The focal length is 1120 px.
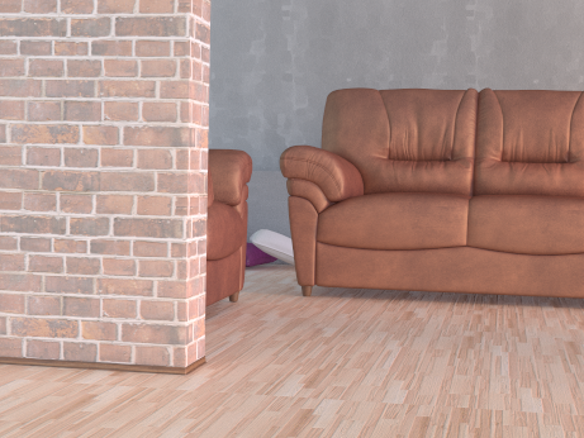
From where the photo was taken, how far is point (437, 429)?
241 centimetres

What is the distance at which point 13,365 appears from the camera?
3.05m

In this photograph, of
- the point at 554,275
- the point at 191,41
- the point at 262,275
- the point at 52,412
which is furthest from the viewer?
the point at 262,275

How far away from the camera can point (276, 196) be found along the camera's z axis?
6459mm

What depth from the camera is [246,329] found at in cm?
384

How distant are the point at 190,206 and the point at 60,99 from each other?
1.48ft

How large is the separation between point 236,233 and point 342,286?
683mm

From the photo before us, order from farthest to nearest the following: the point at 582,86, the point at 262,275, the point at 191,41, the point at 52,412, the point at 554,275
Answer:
the point at 582,86
the point at 262,275
the point at 554,275
the point at 191,41
the point at 52,412

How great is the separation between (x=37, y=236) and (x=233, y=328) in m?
1.01

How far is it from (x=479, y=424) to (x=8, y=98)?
1521 mm

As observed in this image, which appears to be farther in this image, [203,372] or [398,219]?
[398,219]

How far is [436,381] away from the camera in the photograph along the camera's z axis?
2971 mm

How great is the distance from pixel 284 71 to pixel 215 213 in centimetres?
265

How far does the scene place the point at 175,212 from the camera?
2963 mm

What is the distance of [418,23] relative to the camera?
21.2ft

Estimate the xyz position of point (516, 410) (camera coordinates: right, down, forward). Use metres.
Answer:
(0.53, 0.45, 2.63)

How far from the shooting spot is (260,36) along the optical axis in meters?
6.62

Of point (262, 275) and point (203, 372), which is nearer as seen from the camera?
point (203, 372)

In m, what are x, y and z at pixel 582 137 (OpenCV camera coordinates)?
(1.35, -0.38, 5.29)

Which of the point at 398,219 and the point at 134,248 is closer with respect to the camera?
the point at 134,248

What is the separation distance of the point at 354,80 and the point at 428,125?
3.89 feet

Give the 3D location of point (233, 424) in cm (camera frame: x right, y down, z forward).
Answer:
(-13, 45, 241)

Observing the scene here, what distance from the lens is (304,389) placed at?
2.82 m
